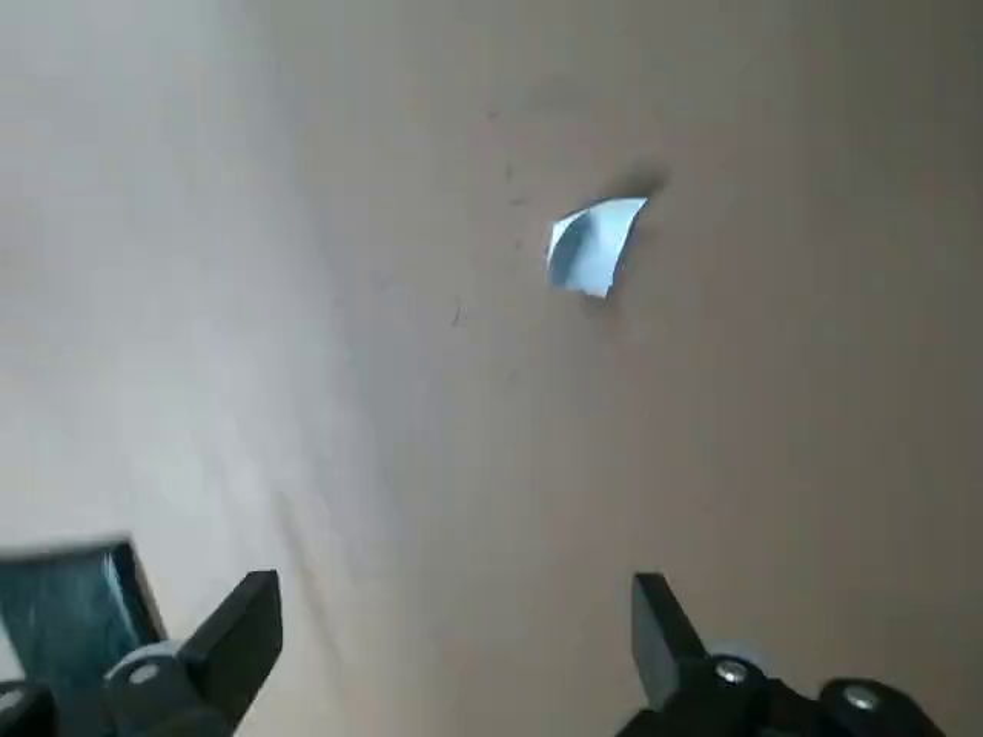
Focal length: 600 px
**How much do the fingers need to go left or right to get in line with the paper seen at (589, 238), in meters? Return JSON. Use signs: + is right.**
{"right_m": 0.069}

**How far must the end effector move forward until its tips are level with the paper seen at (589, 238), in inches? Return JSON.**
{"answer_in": 9.4}

